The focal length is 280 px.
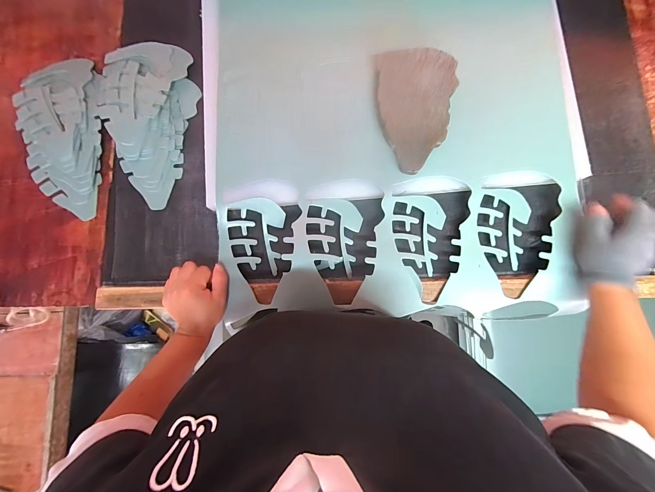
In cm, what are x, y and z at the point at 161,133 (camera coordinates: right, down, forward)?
(-27.3, -18.5, 46.6)

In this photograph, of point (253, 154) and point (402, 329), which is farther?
point (253, 154)

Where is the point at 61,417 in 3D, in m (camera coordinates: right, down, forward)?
(-0.611, 0.393, 0.650)

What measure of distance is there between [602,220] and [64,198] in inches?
32.18

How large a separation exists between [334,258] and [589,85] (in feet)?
1.759

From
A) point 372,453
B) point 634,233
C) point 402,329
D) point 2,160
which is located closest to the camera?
point 372,453

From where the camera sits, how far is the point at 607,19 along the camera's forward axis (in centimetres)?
49.3

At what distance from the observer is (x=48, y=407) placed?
2.087 feet

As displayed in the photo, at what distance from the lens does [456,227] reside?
0.443 m

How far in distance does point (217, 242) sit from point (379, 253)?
0.253 m

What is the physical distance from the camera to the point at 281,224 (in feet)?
1.478

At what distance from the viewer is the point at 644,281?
1.390 ft

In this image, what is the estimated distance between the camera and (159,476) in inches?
6.15

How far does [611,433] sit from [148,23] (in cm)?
84.4

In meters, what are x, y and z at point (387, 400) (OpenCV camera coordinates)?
(0.042, 0.109, 0.199)

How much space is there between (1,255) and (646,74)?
1.135 meters

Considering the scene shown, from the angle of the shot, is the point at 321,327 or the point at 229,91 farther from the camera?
the point at 229,91

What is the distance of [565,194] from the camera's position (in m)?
0.427

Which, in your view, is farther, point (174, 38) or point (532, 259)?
point (174, 38)

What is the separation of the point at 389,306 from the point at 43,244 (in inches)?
22.55

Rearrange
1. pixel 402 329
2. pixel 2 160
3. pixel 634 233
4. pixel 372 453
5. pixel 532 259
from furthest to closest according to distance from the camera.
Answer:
pixel 2 160
pixel 532 259
pixel 634 233
pixel 402 329
pixel 372 453

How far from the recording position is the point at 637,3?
0.504 metres

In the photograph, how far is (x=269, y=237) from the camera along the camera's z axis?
0.457 meters
